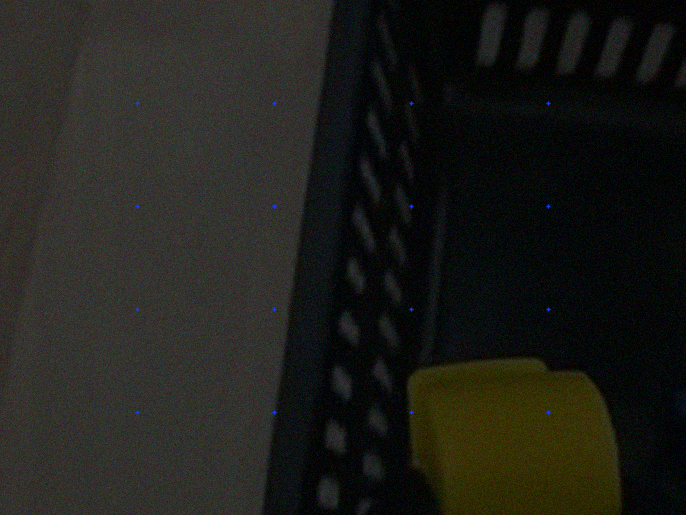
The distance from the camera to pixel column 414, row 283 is 16.1 centimetres.
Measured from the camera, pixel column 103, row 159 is 18.0 centimetres away.
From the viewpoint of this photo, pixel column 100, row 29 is 18.9 centimetres away.
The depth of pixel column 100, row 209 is 17.7 centimetres.
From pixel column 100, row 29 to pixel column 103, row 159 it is 2.5 centimetres.
